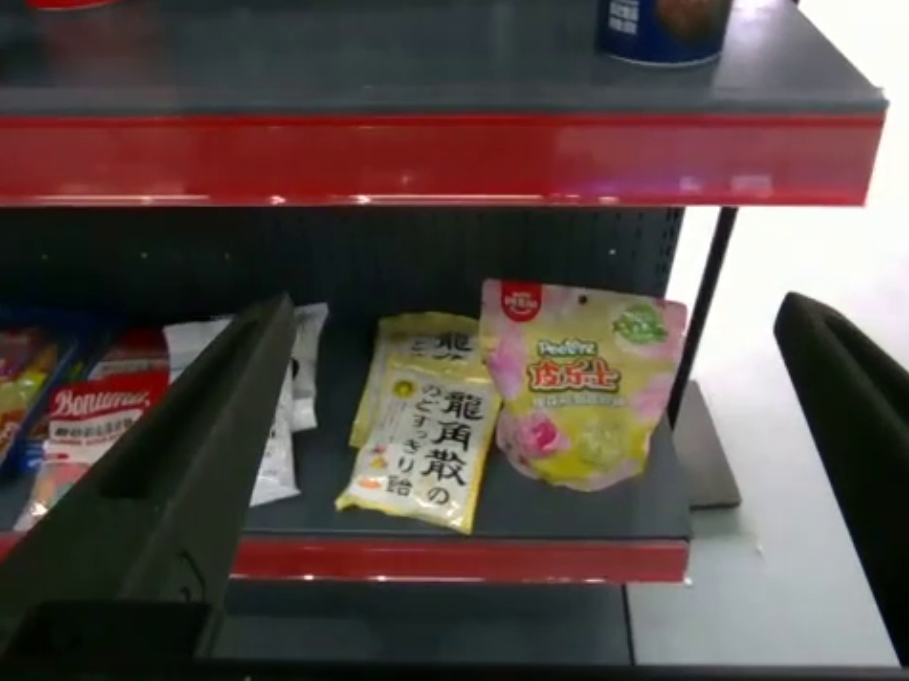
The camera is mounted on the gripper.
Looking from the camera, should the label 'the pale green pouch is on the left of the yellow-white packet at (425,423)' be rejected?
yes
Sweeping your gaze from the left side of the picture, which of the pale green pouch or the yellow-white packet at (425,423) would you notice earlier?
the yellow-white packet
